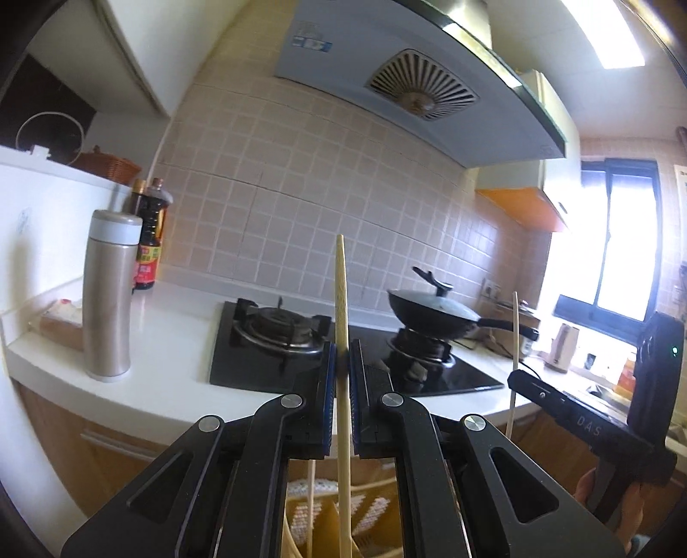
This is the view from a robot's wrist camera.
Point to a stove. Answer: 301,340
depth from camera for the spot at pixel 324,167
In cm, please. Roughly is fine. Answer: 81
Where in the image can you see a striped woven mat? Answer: no striped woven mat in view
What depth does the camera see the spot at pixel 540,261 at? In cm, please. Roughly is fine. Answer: 117
